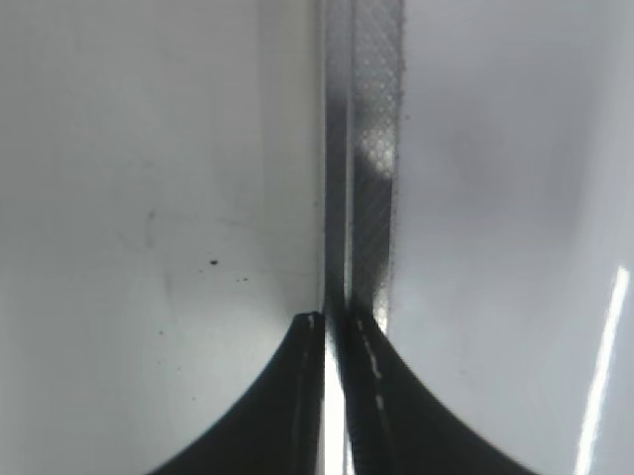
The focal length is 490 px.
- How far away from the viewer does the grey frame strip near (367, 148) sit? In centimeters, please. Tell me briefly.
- Estimated at 11.0 centimetres.
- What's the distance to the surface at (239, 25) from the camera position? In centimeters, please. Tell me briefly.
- Maybe 10.3 centimetres.
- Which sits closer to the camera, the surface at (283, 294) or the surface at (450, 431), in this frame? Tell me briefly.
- The closer one is the surface at (450, 431).
